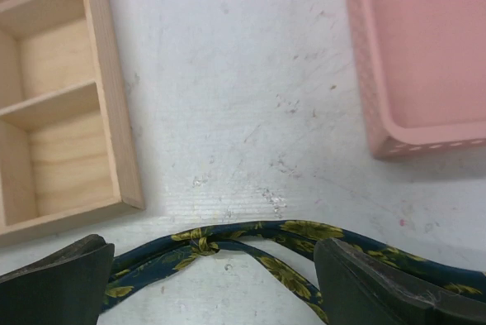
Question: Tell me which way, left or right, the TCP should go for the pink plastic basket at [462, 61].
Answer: Right

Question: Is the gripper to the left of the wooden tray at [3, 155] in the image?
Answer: No

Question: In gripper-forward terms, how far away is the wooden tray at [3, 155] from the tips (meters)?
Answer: Roughly 0.159 meters

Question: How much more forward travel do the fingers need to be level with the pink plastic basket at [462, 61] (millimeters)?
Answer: Roughly 197 millimeters

